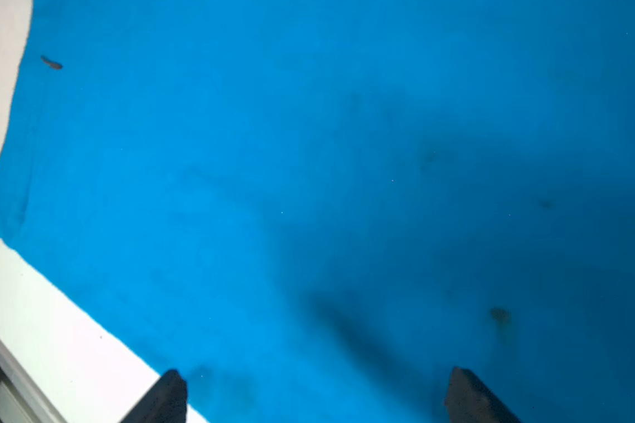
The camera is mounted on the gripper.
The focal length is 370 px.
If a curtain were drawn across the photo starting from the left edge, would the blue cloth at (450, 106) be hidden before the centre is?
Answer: no
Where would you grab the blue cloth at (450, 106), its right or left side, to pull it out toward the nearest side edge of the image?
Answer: right
